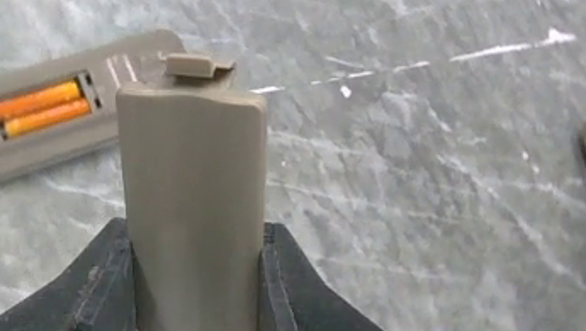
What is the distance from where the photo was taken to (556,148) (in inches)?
18.78

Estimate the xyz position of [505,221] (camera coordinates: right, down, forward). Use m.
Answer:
(0.125, 0.033, 0.451)

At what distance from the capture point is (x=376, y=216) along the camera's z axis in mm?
423

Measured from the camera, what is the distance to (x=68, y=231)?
0.363m

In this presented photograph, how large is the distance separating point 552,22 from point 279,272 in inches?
17.31

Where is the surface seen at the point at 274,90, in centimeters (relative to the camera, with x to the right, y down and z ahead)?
(-1.1, -4.3, 42.0)

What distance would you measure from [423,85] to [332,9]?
2.85 inches

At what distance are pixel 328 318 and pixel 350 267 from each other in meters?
0.318

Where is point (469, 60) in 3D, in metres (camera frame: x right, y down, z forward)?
(0.109, -0.066, 0.472)

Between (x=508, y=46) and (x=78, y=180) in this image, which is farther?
(x=508, y=46)

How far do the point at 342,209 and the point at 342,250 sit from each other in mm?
23

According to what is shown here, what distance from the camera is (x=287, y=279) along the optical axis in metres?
0.110

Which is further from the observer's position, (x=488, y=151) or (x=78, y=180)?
(x=488, y=151)

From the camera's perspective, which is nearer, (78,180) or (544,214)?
(78,180)

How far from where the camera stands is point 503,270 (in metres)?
0.441

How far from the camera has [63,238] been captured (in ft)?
1.185

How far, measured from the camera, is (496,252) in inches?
17.46

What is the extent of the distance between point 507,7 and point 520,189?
0.401 ft

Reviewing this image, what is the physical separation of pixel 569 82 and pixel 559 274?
12.7 cm

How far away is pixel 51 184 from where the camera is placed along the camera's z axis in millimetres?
365

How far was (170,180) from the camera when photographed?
122 millimetres
